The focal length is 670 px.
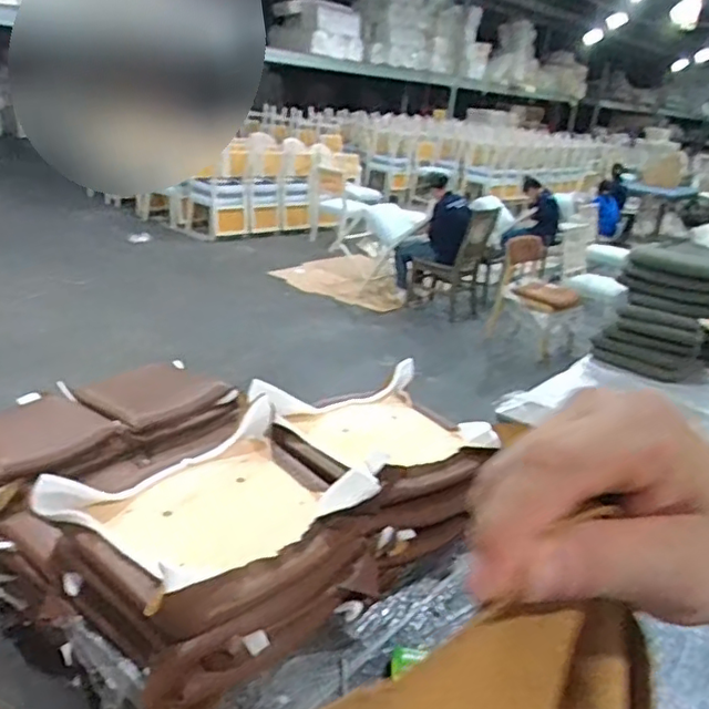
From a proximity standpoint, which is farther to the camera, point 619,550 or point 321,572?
point 321,572

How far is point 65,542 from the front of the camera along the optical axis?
1230 millimetres

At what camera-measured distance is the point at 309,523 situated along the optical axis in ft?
4.064

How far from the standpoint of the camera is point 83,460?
7.143ft

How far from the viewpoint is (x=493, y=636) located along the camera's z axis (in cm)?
21.6

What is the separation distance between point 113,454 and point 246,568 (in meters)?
1.270

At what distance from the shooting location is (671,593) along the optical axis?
0.219m

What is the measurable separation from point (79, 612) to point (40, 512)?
218 mm

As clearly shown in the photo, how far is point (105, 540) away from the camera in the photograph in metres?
1.211

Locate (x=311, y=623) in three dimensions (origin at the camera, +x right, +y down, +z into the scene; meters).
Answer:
(-0.087, 0.546, 1.360)

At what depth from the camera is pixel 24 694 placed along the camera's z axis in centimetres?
230.3

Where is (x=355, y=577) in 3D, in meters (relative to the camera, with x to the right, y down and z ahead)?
(0.001, 0.450, 1.348)

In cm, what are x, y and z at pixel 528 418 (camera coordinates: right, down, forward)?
(70.5, 25.7, 270.5)

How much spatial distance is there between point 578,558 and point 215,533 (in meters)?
1.129

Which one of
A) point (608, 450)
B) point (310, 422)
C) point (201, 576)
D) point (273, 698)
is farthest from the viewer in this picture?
point (310, 422)

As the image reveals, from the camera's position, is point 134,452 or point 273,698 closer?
point 273,698

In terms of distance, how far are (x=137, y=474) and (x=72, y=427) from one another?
391mm

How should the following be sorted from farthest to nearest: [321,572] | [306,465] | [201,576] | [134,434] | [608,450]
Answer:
[134,434] > [306,465] > [321,572] > [201,576] > [608,450]

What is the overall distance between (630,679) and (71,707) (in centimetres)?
252.4

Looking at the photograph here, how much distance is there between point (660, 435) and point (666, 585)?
48mm

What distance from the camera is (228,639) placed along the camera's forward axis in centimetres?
111.3

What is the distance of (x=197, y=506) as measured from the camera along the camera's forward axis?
131.0cm
